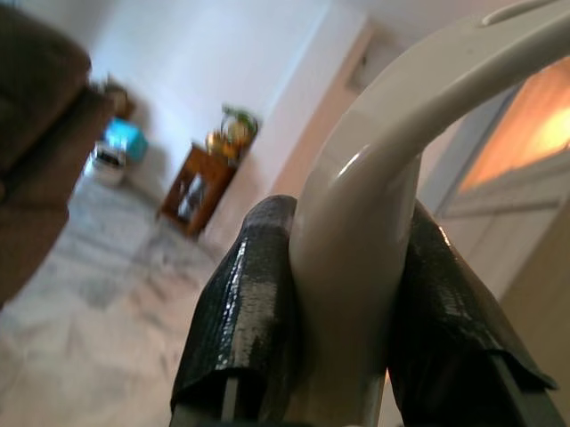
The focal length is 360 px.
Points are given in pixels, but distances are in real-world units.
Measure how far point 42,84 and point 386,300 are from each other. 102.9 cm
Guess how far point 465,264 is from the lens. 6.2 cm
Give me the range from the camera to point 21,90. 84.0 cm
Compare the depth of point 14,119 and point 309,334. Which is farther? point 14,119
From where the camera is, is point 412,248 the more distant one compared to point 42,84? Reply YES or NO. NO
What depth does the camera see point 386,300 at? 6.5 cm
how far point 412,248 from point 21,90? 104.1 cm
